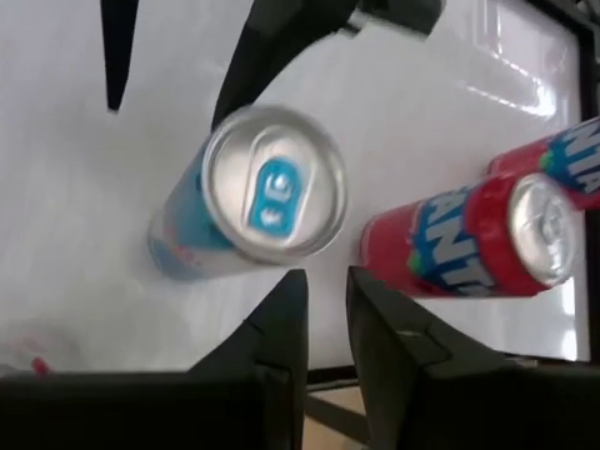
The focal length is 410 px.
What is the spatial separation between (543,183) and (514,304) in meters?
0.198

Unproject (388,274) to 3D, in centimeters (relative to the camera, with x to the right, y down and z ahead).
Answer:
(5.6, 3.2, 26.5)

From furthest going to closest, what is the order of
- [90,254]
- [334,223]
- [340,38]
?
[340,38] → [90,254] → [334,223]

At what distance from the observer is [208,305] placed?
248 mm

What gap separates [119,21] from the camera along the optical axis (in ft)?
0.472

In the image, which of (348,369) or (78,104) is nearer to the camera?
(78,104)

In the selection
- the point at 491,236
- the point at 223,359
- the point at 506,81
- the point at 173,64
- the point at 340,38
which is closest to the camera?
the point at 223,359

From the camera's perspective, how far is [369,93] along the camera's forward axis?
13.29 inches

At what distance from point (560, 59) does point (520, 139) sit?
0.143 m

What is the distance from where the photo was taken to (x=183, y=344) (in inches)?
9.33

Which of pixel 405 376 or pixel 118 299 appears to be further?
pixel 118 299

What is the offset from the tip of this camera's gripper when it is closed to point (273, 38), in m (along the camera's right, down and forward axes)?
(-0.017, -0.096, 0.058)

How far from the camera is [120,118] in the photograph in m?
0.243

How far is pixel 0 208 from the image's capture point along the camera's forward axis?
0.207 m

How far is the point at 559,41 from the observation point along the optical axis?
48.2 centimetres

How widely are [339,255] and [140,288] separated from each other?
138 mm

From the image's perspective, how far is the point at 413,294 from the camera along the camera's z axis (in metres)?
0.264

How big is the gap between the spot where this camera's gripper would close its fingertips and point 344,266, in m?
0.190

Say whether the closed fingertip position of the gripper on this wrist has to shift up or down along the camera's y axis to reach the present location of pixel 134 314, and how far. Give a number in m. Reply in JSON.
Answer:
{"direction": "down", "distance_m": 0.033}

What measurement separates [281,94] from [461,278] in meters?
0.178

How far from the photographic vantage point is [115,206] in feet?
0.766

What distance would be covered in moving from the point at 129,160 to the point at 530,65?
0.431 m

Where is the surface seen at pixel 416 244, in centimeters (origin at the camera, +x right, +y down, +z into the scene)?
(6.7, 1.1, 23.8)

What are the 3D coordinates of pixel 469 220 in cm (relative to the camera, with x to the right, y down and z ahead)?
(8.5, -0.2, 20.8)

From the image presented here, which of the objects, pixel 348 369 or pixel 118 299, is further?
pixel 348 369

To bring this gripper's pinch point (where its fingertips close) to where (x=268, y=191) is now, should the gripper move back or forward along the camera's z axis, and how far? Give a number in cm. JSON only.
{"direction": "forward", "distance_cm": 2.3}

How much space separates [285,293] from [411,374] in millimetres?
32
